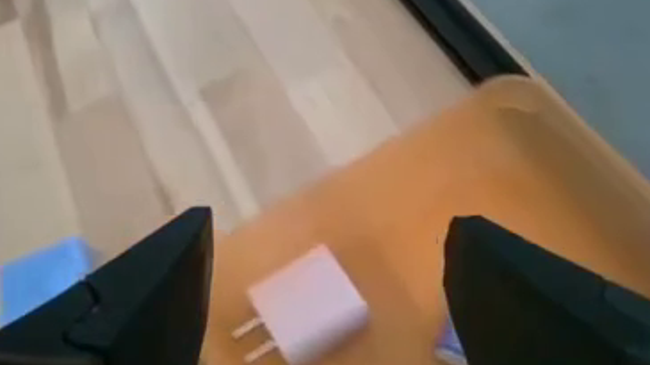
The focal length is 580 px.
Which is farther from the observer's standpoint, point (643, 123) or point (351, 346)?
point (643, 123)

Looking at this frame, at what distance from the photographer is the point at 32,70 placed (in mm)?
373

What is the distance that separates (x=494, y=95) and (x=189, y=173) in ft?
0.560

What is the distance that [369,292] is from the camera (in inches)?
11.58

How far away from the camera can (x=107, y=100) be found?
0.358 meters

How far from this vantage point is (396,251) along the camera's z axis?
0.303 m

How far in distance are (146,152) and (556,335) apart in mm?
299

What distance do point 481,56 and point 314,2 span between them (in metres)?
0.118

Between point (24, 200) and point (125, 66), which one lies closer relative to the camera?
point (24, 200)

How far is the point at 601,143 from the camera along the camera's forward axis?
258mm

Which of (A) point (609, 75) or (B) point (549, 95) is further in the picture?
(A) point (609, 75)

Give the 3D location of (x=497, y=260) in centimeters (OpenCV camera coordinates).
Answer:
(2.5, 1.1, 8.7)

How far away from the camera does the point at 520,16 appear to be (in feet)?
4.713

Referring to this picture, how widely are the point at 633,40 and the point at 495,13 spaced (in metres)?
0.314

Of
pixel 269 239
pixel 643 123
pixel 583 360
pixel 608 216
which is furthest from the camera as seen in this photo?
pixel 643 123

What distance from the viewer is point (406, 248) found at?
303mm

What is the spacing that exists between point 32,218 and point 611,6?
4.860 feet

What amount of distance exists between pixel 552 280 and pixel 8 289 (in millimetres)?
272

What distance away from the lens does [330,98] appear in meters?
0.348

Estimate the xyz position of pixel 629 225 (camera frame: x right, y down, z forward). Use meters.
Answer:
(0.135, 0.018, 0.271)

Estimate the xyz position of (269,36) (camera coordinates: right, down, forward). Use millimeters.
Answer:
(-37, -96, 373)

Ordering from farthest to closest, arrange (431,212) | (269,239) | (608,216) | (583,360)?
1. (431,212)
2. (608,216)
3. (269,239)
4. (583,360)

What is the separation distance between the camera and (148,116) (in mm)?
350
